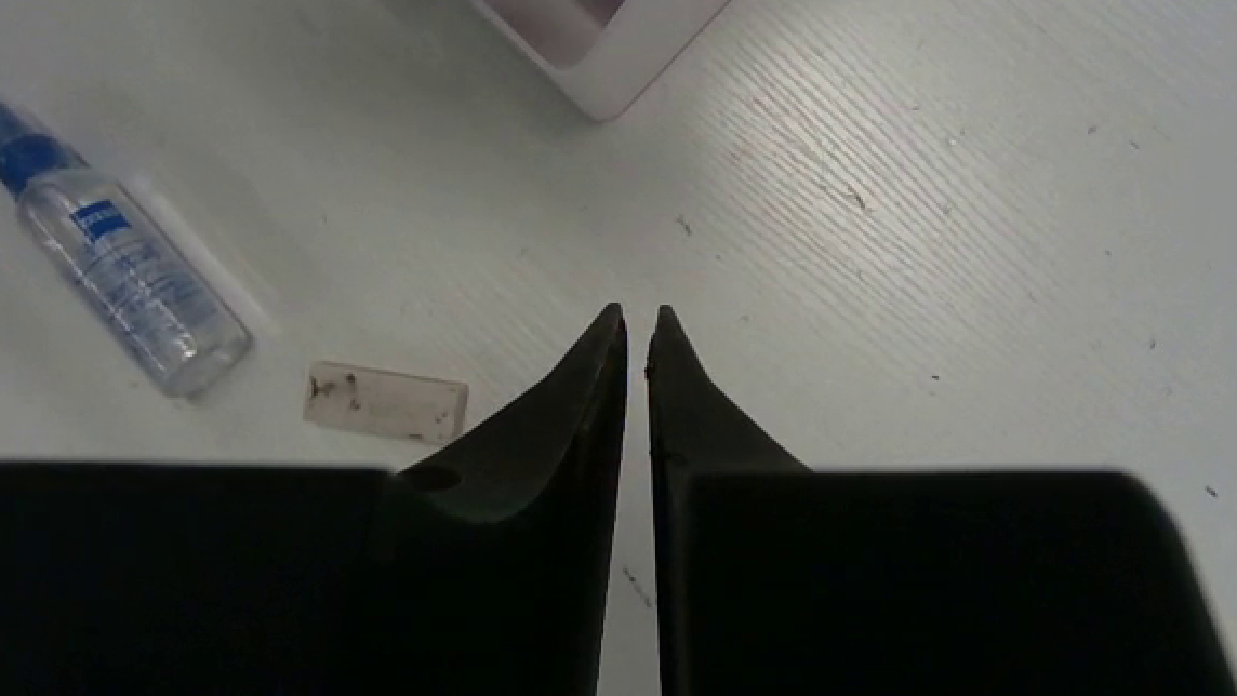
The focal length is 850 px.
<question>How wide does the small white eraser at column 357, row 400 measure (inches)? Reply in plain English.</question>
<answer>About 0.9 inches.</answer>
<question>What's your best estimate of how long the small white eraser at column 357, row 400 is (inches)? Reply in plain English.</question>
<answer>Probably 2.3 inches.</answer>
